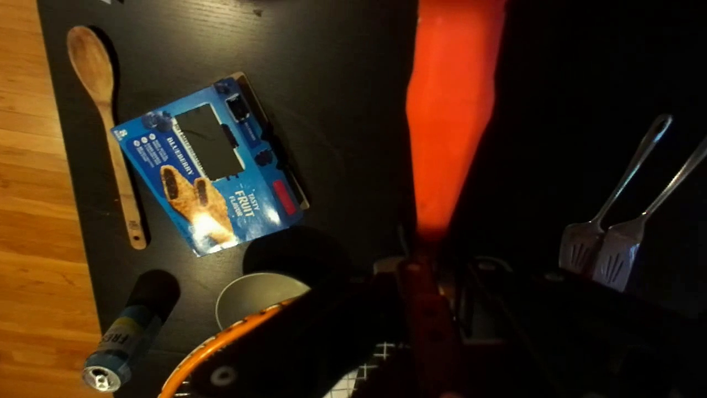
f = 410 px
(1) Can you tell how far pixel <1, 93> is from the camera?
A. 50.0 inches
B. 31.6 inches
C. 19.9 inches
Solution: A.
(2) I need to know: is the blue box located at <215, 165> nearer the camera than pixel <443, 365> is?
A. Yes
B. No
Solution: B.
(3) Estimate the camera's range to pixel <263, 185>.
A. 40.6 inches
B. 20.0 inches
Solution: B.
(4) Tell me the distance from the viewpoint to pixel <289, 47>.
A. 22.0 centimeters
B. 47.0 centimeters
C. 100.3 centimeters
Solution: B.
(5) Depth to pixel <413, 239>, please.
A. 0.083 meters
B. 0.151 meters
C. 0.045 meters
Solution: B.
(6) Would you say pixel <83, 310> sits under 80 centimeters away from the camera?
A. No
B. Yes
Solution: A.
